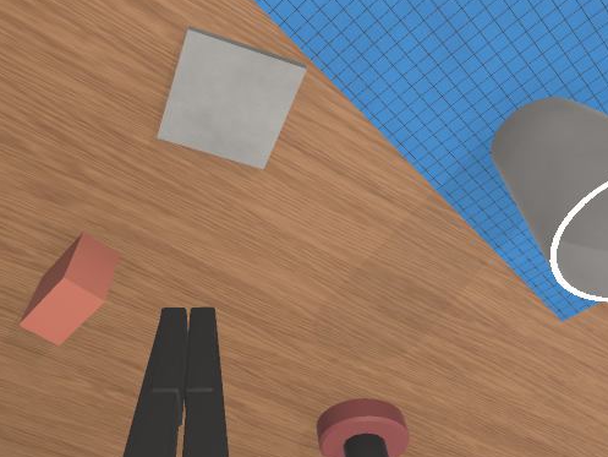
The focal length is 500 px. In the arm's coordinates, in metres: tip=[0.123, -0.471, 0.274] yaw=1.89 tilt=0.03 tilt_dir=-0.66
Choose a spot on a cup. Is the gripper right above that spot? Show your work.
Cup: pixel (558, 180)
Spot straight below the gripper: (219, 55)
Error right in the picture ≈ 0.179 m
Error up in the picture ≈ -0.042 m
Picture right, in the arm's axes = (cos(yaw), sin(yaw)) = (cos(1.89), sin(1.89)) = (-0.314, 0.949)
Picture up, in the arm's axes = (-sin(yaw), cos(yaw)) = (-0.949, -0.314)
Move = error right × picture right + error up × picture up = 0.179 × (-0.314, 0.949) + (-0.042) × (-0.949, -0.314) = (-0.016, 0.183) m
Target = tip + move = (0.123, -0.471) + (-0.016, 0.183) = (0.107, -0.288) m
Distance to move = √((-0.016)² + 0.183²) = 0.184 m
Lined up (within 0.02 m)? 0.184 ≥ 0.02, so no
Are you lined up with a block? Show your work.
Block: pixel (71, 289)
Spot straight below the gripper: (219, 55)
Error right in the picture ≈ -0.105 m
Error up in the picture ≈ -0.156 m
Picture right, in the arm's axes = (cos(yaw), sin(yaw)) = (cos(1.89), sin(1.89)) = (-0.314, 0.949)
Picture up, in the arm's axes = (-sin(yaw), cos(yaw)) = (-0.949, -0.314)
Move = error right × picture right + error up × picture up = -0.105 × (-0.314, 0.949) + (-0.156) × (-0.949, -0.314) = (0.181, -0.051) m
Target = tip + move = (0.123, -0.471) + (0.181, -0.051) = (0.304, -0.522) m
Distance to move = √(0.181² + (-0.051)²) = 0.188 m
Lined up (within 0.02 m)? 0.188 ≥ 0.02, so no
